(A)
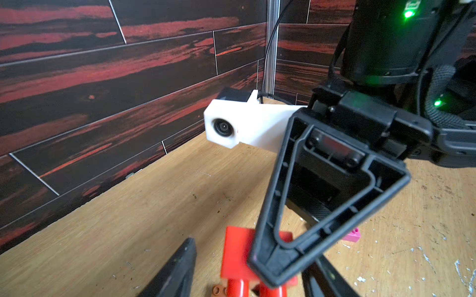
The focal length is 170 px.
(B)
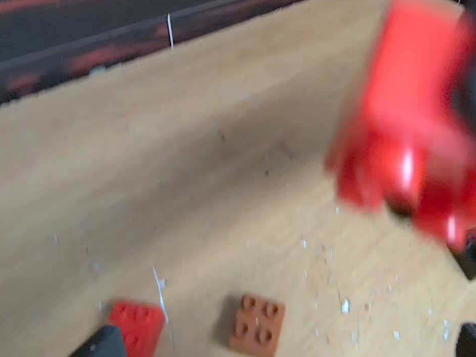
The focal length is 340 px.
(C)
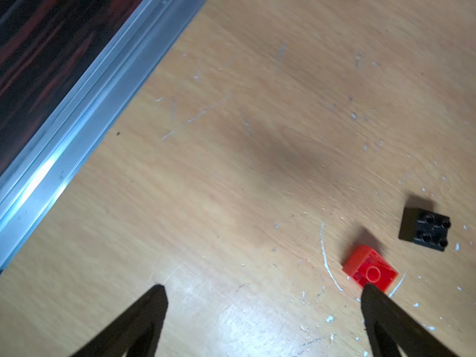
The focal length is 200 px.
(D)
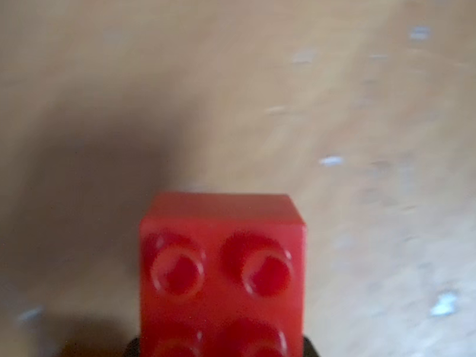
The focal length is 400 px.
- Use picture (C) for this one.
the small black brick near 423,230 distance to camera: 7 inches
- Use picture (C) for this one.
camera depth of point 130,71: 9 inches
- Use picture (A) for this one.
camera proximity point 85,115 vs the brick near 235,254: the brick near 235,254
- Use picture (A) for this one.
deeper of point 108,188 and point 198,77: point 198,77
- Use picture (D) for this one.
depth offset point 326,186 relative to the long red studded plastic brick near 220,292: 2 inches
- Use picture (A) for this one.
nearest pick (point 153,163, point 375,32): point 375,32
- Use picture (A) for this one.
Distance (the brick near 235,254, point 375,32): 6 inches
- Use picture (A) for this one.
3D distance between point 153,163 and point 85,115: 7 inches
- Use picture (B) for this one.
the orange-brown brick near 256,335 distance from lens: 9 inches
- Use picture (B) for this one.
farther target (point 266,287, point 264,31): point 264,31
